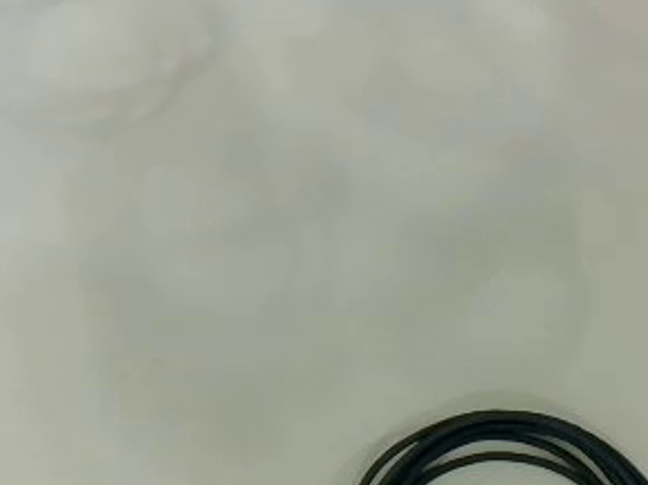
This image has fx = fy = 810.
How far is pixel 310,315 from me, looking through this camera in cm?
approximately 41.5 cm
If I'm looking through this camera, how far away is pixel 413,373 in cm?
approximately 39.6 cm
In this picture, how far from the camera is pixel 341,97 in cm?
approximately 46.8 cm
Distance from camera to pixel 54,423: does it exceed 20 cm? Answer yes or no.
yes
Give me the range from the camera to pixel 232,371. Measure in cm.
approximately 40.7 cm
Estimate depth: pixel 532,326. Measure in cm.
approximately 39.9 cm
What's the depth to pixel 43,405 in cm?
approximately 41.2 cm
